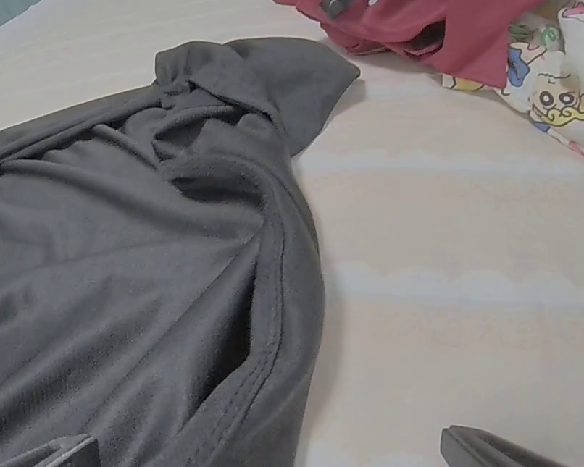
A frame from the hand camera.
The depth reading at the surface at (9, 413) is 0.11 m.
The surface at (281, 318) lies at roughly 0.12 m from the camera.
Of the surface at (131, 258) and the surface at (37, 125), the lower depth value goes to the surface at (131, 258).
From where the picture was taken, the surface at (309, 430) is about 0.11 m away.
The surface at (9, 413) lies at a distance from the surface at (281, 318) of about 0.12 m.
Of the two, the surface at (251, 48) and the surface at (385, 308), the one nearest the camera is the surface at (385, 308).
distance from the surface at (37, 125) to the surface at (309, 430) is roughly 0.32 m
